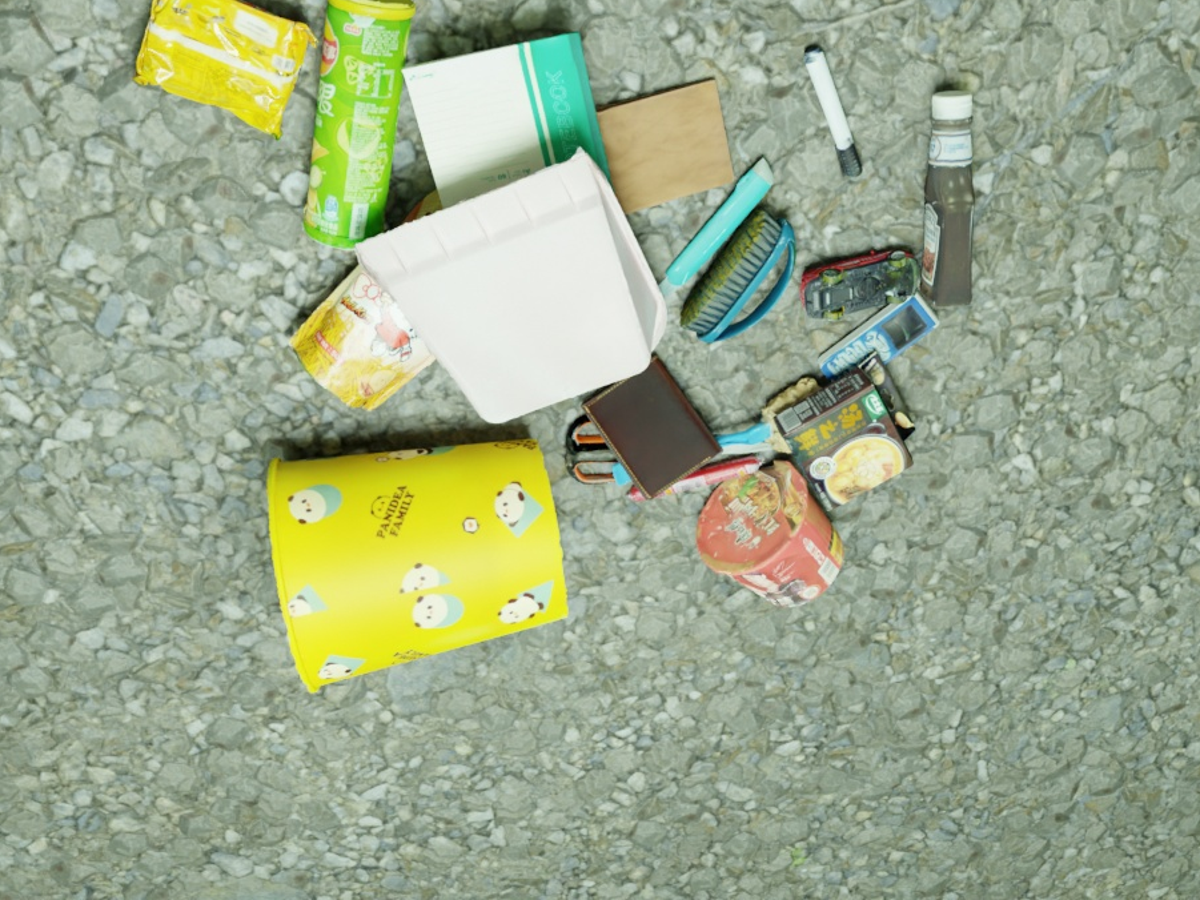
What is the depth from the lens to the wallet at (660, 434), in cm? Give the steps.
Edges: (616, 383), (683, 478)
Actual size parallel to the image plane ~ 11.8 cm
Size in the image = sqrt((683 - 616)**2 + (478 - 383)**2) = 116 px
Focal length ~ 1220 px
Depth = focal length * actual size / size in the image = 1220 * 11.8 / 116 = 124.1 cm
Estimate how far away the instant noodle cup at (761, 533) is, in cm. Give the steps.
Edges: (728, 479), (804, 603)
Actual size parallel to the image plane ~ 15.5 cm
Size in the image = sqrt((804 - 728)**2 + (603 - 479)**2) = 145 px
Depth = focal length * actual size / size in the image = 1220 * 15.5 / 145 = 130.4 cm
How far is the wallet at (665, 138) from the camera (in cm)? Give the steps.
Edges: (608, 163), (726, 131)
Actual size parallel to the image plane ~ 11.1 cm
Size in the image = sqrt((726 - 608)**2 + (163 - 131)**2) = 122 px
Depth = focal length * actual size / size in the image = 1220 * 11.1 / 122 = 111.0 cm
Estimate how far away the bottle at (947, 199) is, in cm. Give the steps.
Edges: (952, 90), (945, 307)
Actual size parallel to the image plane ~ 20.4 cm
Size in the image = sqrt((952 - 945)**2 + (307 - 90)**2) = 217 px
Depth = focal length * actual size / size in the image = 1220 * 20.4 / 217 = 114.7 cm
